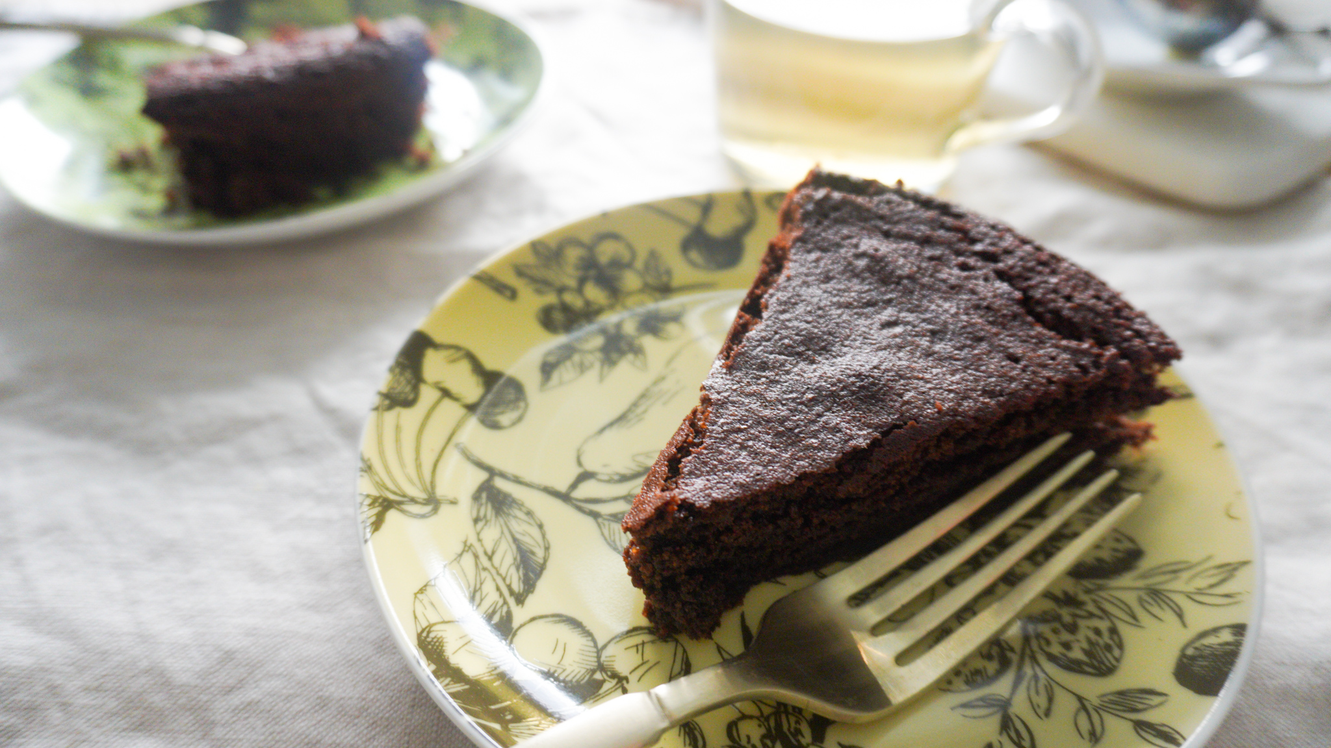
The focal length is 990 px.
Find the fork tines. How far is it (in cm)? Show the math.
Pixel: (972, 585)
Endpoints: (860, 650), (1116, 471)
Size in the image = √((1116 − 860)² + (650 − 471)²) = 312 px
Physical size ≈ 5.2 cm
Depth = focal length × physical size ÷ size in the image = 990 × 5.2 ÷ 312 = 16.5 cm
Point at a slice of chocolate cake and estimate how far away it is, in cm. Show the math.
Pixel: (875, 391)
Endpoints: (627, 547), (1078, 268)
Size in the image = √((1078 − 627)² + (547 − 268)²) = 530 px
Physical size ≈ 9.8 cm
Depth = focal length × physical size ÷ size in the image = 990 × 9.8 ÷ 530 = 18.3 cm
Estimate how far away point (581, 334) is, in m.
0.21
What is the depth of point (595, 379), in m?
0.20
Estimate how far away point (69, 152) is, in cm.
25.5
